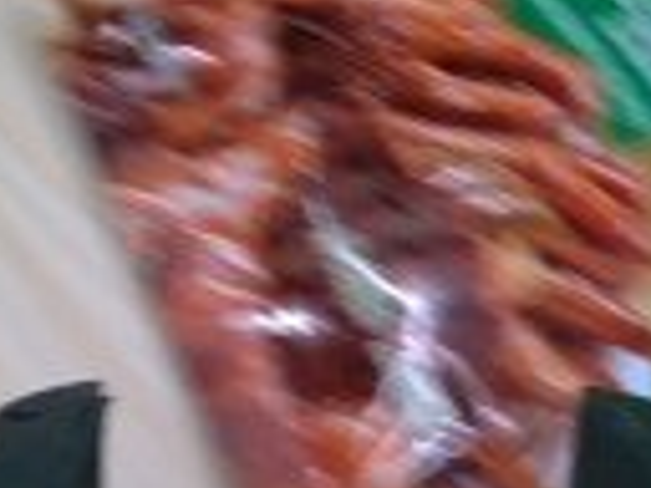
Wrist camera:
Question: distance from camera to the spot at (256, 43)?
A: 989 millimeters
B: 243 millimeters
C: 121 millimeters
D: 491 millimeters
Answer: B: 243 millimeters

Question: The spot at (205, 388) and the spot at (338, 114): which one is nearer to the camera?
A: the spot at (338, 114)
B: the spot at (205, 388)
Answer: B: the spot at (205, 388)

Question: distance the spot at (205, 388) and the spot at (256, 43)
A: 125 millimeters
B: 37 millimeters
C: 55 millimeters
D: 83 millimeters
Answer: D: 83 millimeters

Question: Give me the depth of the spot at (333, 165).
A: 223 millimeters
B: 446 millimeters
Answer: A: 223 millimeters

